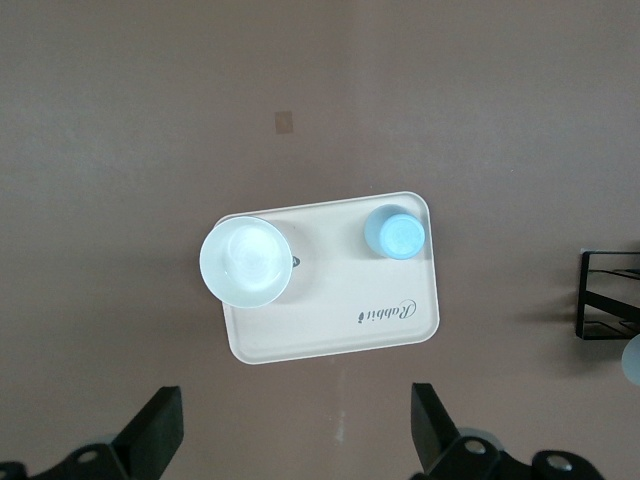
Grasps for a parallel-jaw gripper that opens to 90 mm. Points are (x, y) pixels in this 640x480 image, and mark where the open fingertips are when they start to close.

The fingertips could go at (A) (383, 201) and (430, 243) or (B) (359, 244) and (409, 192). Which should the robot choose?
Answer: A

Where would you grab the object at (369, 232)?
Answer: [[378, 262], [408, 205]]

